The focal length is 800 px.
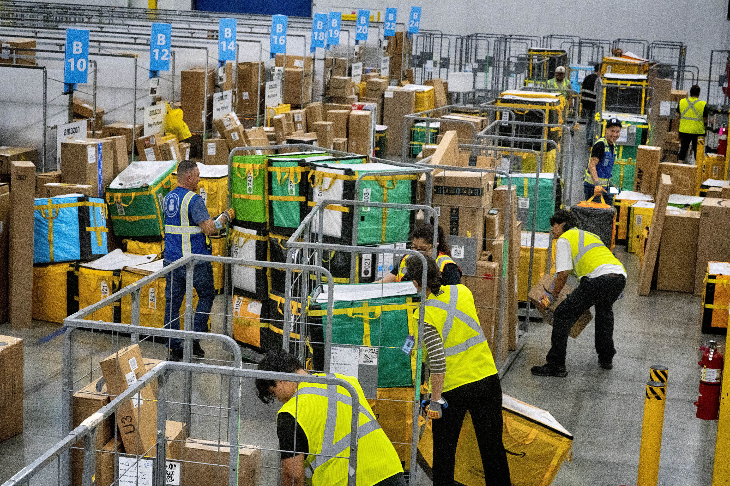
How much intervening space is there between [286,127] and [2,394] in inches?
295

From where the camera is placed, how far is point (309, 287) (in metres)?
5.82

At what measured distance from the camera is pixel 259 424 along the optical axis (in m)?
6.07

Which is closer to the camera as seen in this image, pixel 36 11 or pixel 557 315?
pixel 557 315

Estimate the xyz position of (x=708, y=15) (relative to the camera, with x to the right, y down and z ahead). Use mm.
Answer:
(10520, -6979, 24653)

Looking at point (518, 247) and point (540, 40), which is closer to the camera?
point (518, 247)

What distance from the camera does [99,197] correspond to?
8626 millimetres

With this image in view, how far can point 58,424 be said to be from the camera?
591 centimetres

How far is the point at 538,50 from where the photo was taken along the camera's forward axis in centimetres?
2154

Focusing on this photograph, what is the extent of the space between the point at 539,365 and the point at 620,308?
2215 millimetres

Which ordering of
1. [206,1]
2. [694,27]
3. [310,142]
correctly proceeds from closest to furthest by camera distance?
[310,142] → [694,27] → [206,1]

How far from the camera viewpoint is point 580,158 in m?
18.3

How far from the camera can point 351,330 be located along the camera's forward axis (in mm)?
4633

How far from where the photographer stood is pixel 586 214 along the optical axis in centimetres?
1004

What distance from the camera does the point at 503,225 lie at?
7605 mm

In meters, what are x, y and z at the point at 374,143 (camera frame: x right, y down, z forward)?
(0.17, -1.75, 14.11)

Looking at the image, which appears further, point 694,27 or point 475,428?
point 694,27

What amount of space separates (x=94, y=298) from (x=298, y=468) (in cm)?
513

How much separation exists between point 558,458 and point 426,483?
930 millimetres

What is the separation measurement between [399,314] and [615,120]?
7.56m

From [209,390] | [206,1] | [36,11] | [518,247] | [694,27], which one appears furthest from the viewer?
[206,1]

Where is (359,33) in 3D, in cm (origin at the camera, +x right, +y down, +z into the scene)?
(-11, -431, 1656)

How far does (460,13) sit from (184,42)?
14858 mm
